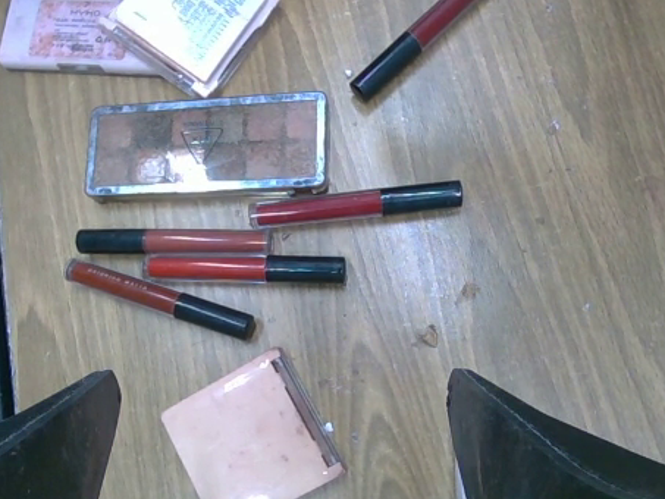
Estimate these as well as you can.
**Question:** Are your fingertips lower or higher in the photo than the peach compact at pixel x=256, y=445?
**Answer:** Higher

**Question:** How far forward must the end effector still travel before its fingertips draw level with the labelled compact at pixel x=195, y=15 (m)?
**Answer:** About 0.230 m

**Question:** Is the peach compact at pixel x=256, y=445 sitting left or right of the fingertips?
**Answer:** Left

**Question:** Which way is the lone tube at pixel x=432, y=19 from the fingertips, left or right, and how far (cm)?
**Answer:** Right 7.3 cm

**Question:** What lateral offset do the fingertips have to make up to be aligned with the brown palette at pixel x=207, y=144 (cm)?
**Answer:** Left 4.2 cm

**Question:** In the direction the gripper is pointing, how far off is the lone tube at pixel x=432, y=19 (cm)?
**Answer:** About 21.6 cm

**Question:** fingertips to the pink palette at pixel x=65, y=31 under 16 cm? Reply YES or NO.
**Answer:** NO

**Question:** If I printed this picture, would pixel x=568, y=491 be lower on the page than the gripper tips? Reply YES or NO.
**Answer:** YES

